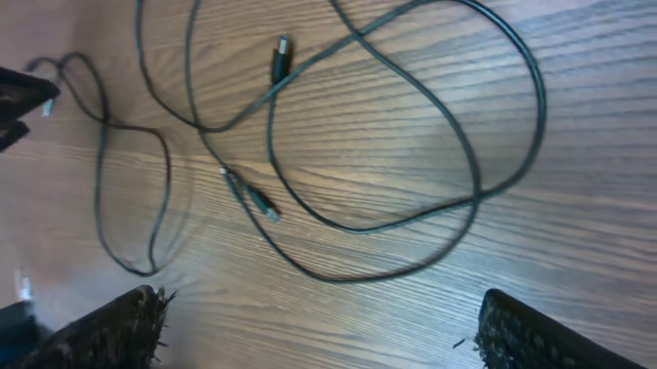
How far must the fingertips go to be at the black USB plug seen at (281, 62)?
about 24.7 cm
